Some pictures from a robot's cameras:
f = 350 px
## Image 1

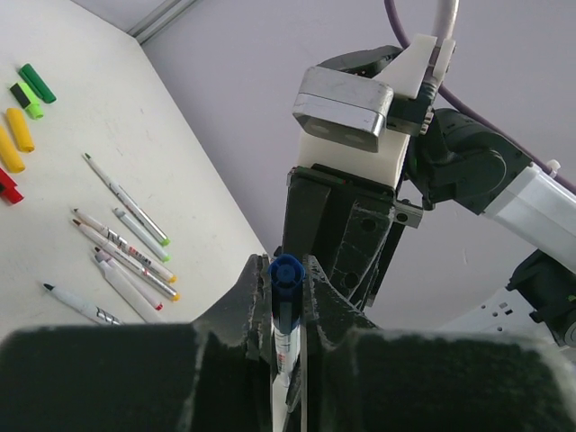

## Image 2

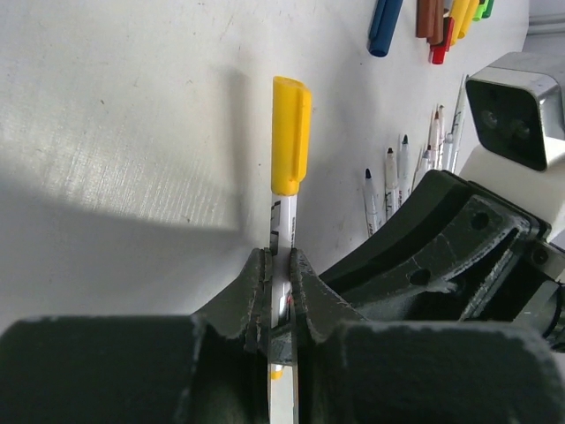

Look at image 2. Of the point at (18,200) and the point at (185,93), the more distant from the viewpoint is the point at (185,93).
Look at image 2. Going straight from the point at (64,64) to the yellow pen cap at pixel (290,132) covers 67 millimeters.
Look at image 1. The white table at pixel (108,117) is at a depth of 473 millimeters.
